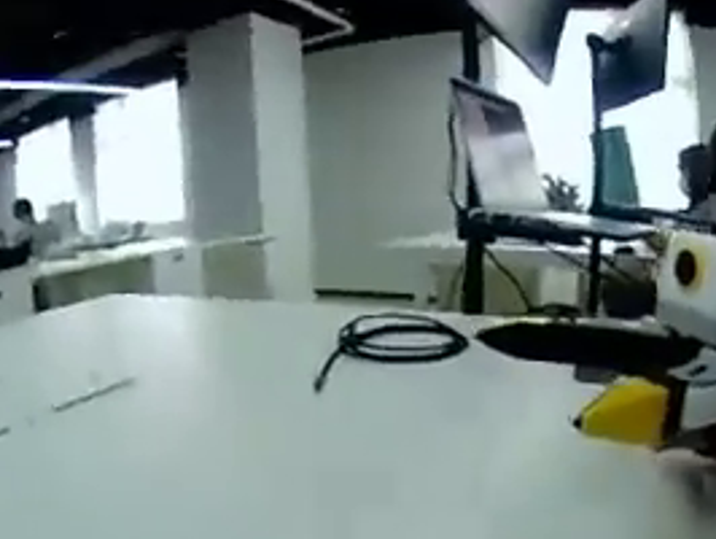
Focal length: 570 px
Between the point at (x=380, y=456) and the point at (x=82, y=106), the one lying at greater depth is the point at (x=82, y=106).
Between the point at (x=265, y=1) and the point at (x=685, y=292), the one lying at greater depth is the point at (x=265, y=1).
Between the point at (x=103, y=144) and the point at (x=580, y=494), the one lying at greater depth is the point at (x=103, y=144).
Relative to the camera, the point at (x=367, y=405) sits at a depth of 49.0 centimetres.
